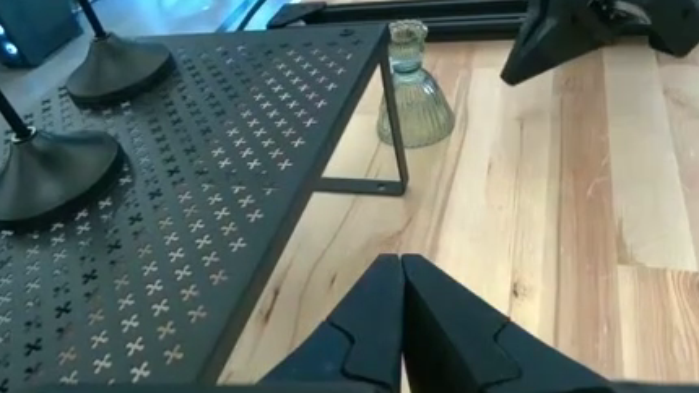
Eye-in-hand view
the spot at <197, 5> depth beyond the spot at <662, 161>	2.901 m
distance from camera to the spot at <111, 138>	0.276 m
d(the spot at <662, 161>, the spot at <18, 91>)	3.178 m
